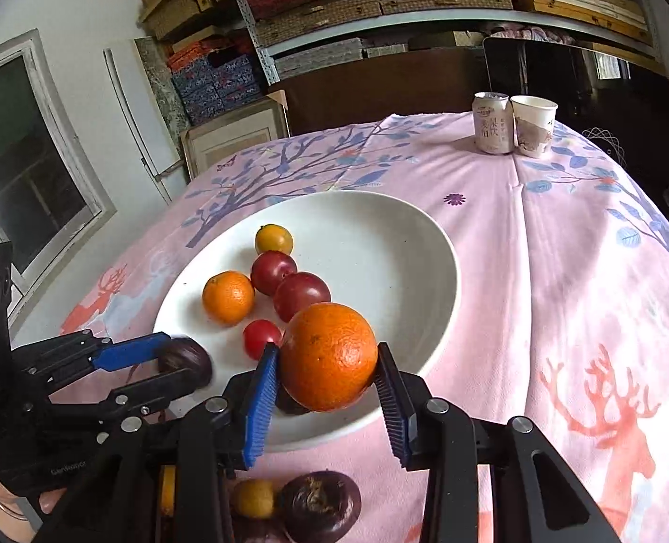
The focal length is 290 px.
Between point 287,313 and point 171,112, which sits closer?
point 287,313

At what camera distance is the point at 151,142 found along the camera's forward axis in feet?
4.00

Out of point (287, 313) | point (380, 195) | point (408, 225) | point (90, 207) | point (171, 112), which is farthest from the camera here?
point (171, 112)

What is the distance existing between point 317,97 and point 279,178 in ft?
2.81

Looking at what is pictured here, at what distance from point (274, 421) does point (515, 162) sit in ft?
1.38

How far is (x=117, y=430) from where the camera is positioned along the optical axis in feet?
0.19

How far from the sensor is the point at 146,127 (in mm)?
1167

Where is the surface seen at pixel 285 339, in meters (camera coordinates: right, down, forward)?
(-0.020, 0.028, 0.116)

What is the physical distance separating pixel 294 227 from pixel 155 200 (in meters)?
1.38

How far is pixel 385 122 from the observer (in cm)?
56.4

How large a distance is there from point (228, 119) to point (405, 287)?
1.40 m

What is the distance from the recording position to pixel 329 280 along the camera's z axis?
0.829 ft

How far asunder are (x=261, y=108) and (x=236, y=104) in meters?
0.26

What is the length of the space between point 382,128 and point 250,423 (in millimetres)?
589

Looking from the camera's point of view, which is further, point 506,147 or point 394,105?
point 394,105

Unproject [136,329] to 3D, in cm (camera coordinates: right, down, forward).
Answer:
(-23.7, 6.9, 28.7)

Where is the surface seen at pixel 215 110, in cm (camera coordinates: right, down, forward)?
(-64.3, -88.9, 132.9)

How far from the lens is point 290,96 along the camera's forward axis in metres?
1.13

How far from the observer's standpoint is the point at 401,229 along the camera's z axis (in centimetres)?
25.0

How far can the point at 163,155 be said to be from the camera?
1309mm

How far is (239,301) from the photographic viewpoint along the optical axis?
0.721ft

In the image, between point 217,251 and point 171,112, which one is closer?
point 217,251

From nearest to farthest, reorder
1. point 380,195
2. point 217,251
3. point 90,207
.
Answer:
1. point 380,195
2. point 217,251
3. point 90,207
